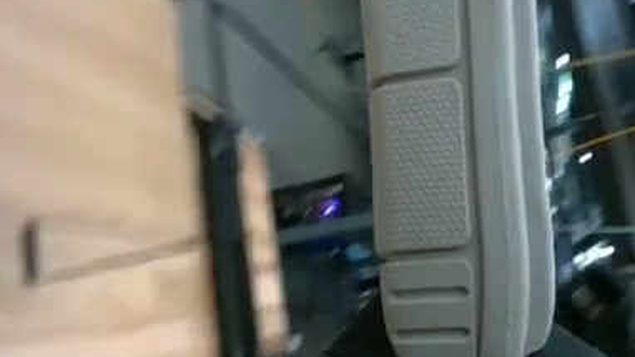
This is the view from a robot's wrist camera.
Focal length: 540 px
How far from pixel (x=413, y=341) is the sole @ (x=444, y=246)?
About 1.4 cm
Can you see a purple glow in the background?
Yes, there is one.
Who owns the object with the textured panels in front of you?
I can't tell who owns it from this view.
For the log: distance between pixel (x=612, y=208) and pixel (x=632, y=141)?
About 57.7 cm
Estimate how far pixel (x=145, y=78) lies from pixel (x=339, y=190) in the physical scene.
About 223.6 cm
nearer the camera? pixel (x=612, y=208) or pixel (x=25, y=185)
Pixel (x=25, y=185)
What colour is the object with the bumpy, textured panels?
Light grey
